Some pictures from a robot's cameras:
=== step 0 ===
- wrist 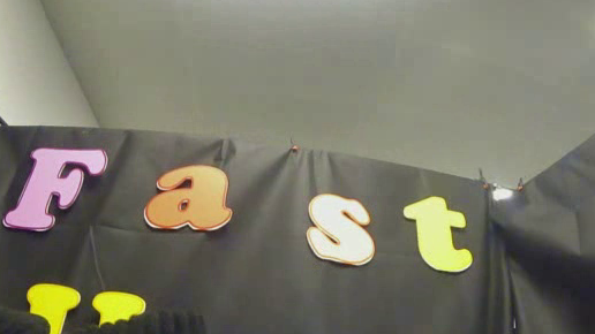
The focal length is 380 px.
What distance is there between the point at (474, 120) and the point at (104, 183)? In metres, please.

2.60

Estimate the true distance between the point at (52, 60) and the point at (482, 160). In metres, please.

3.35

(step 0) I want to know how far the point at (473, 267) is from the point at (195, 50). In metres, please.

2.13

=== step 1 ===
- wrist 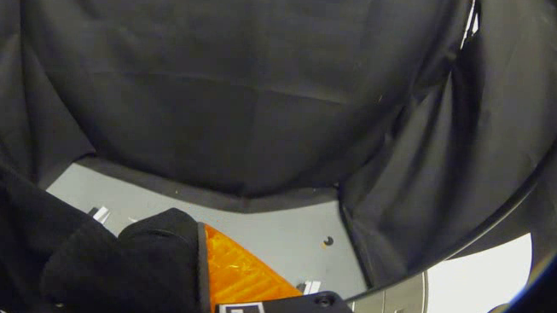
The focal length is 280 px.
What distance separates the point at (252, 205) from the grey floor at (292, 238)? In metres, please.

0.21

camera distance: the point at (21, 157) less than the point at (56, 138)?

Yes

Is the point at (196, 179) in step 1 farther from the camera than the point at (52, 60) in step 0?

No

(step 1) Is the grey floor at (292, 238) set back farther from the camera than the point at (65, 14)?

Yes

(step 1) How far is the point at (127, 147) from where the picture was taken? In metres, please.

0.90

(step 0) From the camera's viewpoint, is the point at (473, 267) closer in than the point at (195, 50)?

Yes

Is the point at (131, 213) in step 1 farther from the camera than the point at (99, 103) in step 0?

No

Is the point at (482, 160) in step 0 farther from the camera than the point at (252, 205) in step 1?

Yes

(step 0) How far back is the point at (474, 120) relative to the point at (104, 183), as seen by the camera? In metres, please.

1.69

